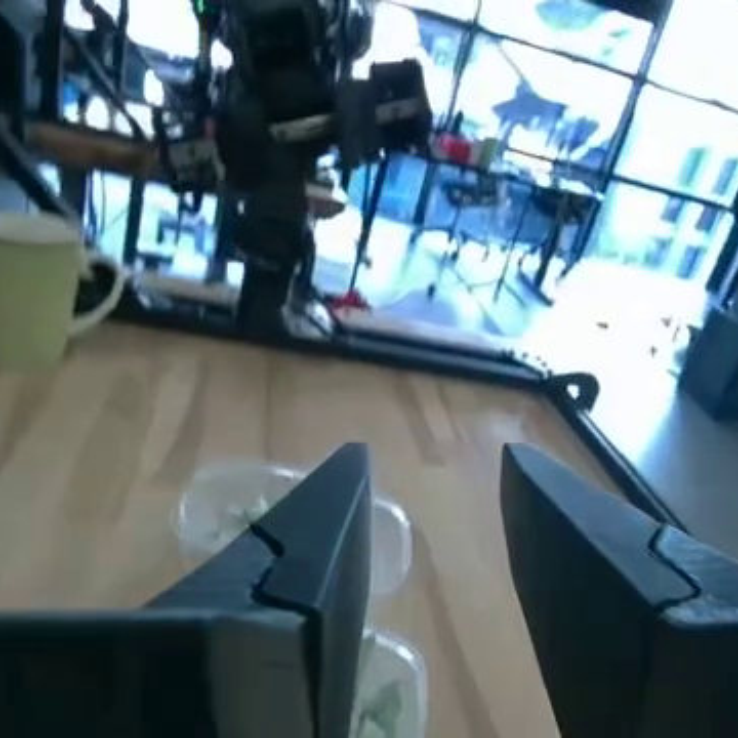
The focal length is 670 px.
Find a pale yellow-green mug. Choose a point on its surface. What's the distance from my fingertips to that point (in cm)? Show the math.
Where the fingertips would meet: pixel (455, 479), depth: about 10.9 cm
Pale yellow-green mug: pixel (29, 257), depth: about 54.0 cm
Ahead = object depth - fingertip depth = 54.0 - 10.9 = 43.1 cm
Right of the fingertips: about -30.2 cm
Down from the fingertips: about -10.6 cm
Straight-line distance = sqrt(ahead^2 + right^2 + down^2) = sqrt(43.1^2 + (-30.2)^2 + (-10.6)^2) = 53.7 cm
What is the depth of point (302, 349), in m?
0.773
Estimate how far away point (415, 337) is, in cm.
86.1
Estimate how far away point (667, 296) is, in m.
4.629
